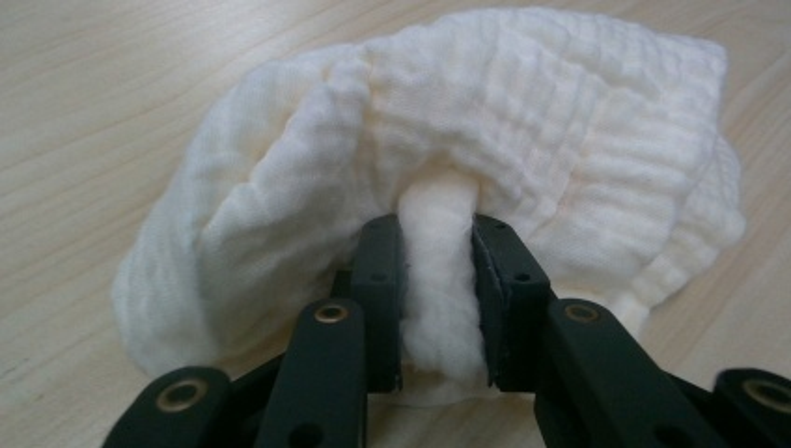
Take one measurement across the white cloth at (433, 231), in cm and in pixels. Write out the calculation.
Physical size ≈ 8.0 cm
Opposite edges: (382, 38), (473, 383)
Apparent size = sqrt((473 - 382)^2 + (383 - 38)^2) = 357 px
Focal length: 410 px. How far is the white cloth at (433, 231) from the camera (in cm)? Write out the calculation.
Distance from the camera = focal length * physical size / apparent size = 410 * 8.0 / 357 = 9.2 cm
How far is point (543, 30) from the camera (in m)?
0.10
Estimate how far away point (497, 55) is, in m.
0.10
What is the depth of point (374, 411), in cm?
8.8
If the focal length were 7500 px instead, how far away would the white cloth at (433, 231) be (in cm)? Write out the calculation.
Distance from the camera = focal length * physical size / apparent size = 7500 * 8.0 / 357 = 168.1 cm
